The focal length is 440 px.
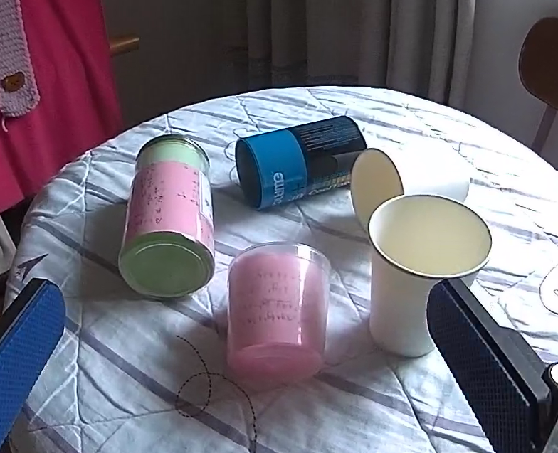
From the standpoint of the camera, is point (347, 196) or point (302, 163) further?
point (347, 196)

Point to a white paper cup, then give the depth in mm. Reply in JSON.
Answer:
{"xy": [417, 278], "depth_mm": 214}

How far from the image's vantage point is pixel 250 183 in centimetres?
38.5

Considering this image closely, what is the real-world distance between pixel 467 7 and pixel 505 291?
0.722 meters

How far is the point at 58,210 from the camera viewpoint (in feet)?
1.270

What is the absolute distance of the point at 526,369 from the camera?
0.075 metres

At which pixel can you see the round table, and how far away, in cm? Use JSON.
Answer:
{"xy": [324, 441], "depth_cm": 23.1}

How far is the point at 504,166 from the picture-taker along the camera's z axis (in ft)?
1.423

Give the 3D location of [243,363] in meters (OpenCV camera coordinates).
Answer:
(-0.019, 0.077, 0.238)

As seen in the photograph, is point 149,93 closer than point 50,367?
No

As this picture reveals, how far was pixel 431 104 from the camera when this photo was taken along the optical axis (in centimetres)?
54.5

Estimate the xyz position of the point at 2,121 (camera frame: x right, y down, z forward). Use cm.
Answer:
(-67.4, -23.7, 89.5)

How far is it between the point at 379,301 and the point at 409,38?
83.4 centimetres

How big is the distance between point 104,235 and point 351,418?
251 mm

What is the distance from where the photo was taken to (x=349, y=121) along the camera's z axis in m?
0.394

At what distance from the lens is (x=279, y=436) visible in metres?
0.234

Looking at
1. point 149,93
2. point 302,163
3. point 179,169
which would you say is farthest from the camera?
point 149,93

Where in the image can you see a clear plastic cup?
[278,321]

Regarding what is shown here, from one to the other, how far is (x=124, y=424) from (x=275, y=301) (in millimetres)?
119

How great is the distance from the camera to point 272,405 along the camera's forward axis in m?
0.250

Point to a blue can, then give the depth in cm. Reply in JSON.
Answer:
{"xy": [296, 161], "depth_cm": 36.4}
